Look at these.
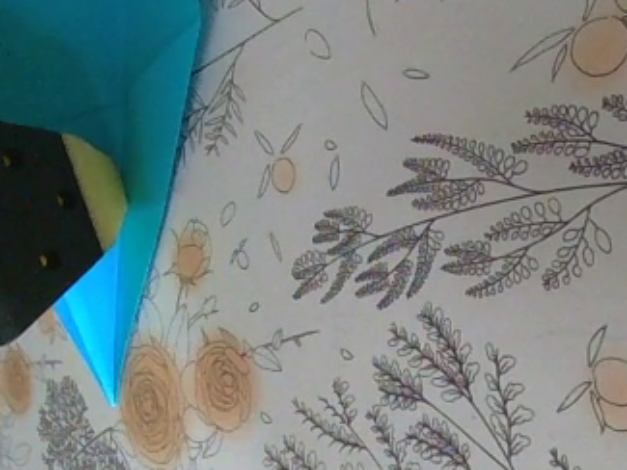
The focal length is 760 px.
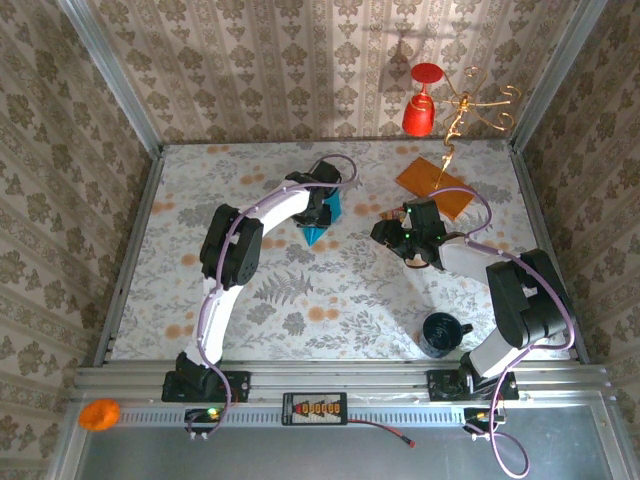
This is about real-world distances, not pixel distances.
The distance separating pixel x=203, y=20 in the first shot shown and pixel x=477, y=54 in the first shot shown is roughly 9.7 cm.
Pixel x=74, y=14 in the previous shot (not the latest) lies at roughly 23.9 cm from the camera.
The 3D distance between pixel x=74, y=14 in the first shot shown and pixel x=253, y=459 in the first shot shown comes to 14.4 cm.
